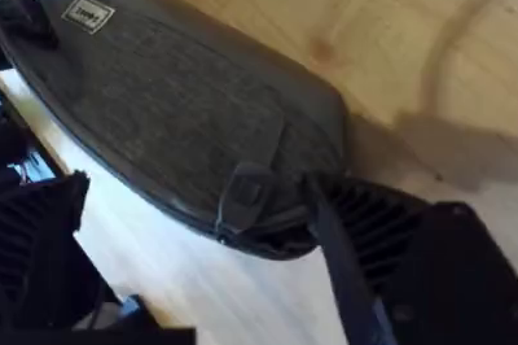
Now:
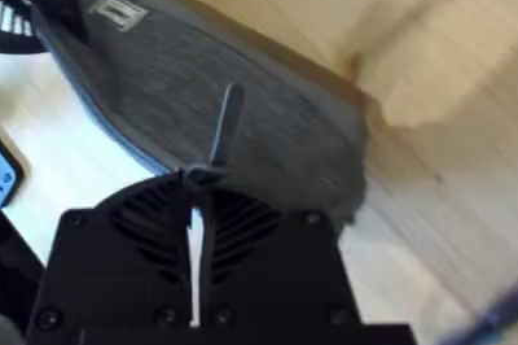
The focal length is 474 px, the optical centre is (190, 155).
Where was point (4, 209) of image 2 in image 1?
hidden
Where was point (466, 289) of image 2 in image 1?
hidden
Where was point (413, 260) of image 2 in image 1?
hidden
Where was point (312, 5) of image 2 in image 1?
out of view
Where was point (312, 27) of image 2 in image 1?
[279, 10]
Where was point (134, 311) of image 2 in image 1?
on the gripper
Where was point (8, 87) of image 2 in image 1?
hidden
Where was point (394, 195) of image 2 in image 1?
hidden
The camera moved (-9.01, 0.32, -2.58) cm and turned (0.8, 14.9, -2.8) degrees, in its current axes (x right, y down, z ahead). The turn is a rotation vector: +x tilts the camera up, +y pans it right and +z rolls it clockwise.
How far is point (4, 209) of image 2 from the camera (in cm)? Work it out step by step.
Same point in image 1: hidden, so can't triangulate
Depth ~ 50.9 cm
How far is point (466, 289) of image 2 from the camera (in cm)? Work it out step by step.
Same point in image 1: hidden, so can't triangulate
Depth ~ 28.5 cm
